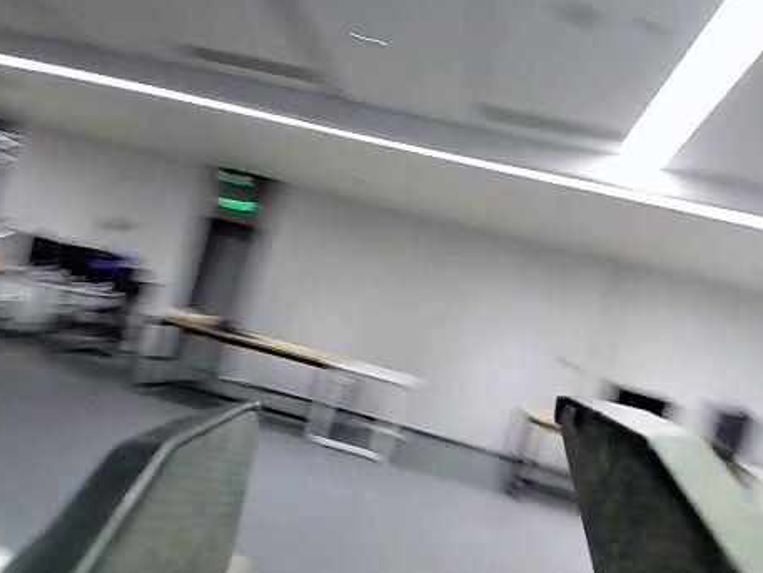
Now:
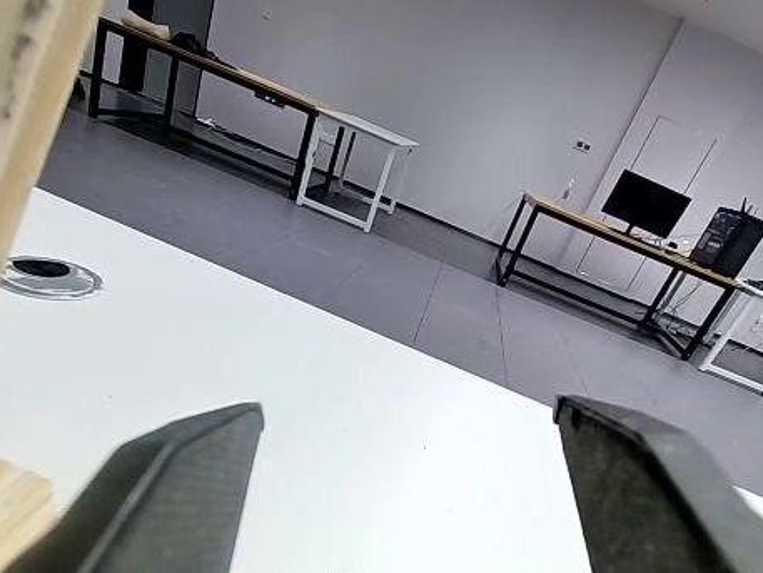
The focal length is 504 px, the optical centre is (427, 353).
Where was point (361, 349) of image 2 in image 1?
out of view
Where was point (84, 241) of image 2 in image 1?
out of view
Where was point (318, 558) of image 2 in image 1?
out of view
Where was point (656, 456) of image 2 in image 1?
on the gripper
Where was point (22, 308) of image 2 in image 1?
out of view
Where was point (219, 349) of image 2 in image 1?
out of view
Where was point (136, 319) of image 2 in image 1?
out of view
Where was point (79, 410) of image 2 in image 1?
out of view
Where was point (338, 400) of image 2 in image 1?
out of view
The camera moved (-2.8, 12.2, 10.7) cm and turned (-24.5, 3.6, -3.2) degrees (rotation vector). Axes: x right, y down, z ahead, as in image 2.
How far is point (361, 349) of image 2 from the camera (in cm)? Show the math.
Match in image 1: out of view, so can't triangulate
Depth by eye ≈ 36.1 cm
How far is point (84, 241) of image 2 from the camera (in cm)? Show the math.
Match in image 1: out of view, so can't triangulate
Depth by eye ≈ 35.7 cm
